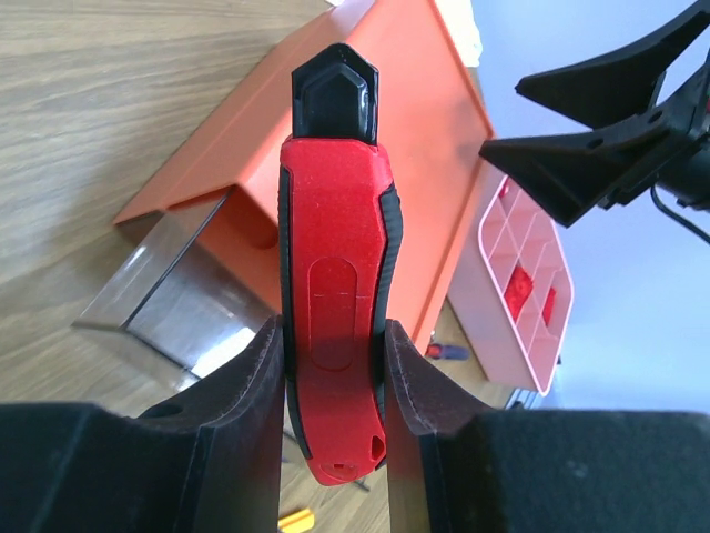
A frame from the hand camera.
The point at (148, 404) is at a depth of 29 centimeters.
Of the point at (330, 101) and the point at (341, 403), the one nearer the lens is the point at (330, 101).
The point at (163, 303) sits 30 centimeters from the camera.
